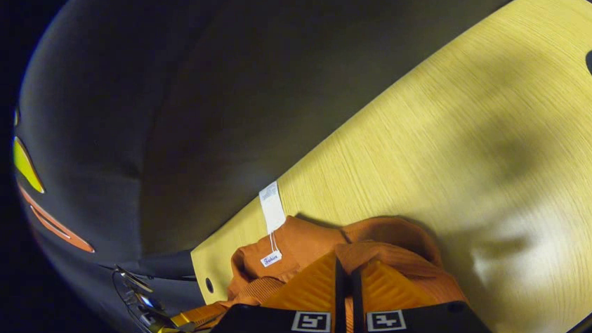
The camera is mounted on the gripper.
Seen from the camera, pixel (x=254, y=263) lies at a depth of 34 centimetres.
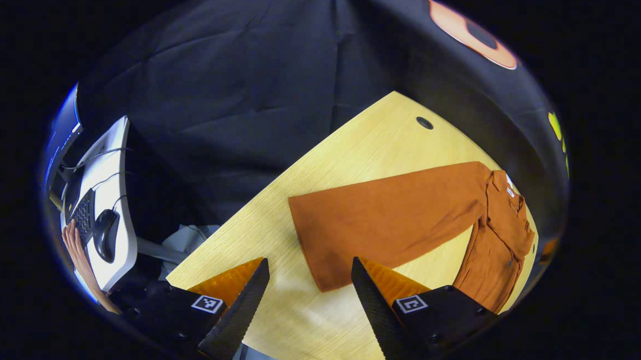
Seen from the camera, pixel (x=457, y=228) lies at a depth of 22 centimetres.
